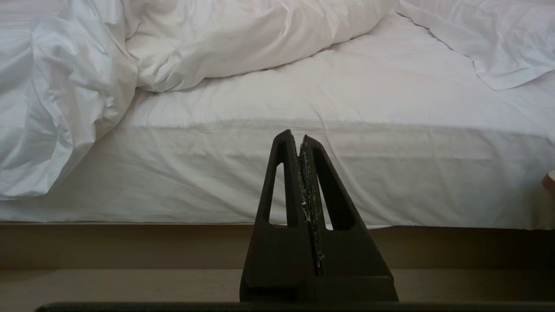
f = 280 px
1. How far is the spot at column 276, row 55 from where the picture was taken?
That's 546 millimetres.
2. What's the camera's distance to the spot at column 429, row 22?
That's 785 millimetres.
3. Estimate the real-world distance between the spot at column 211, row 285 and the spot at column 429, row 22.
It comes to 975 millimetres.
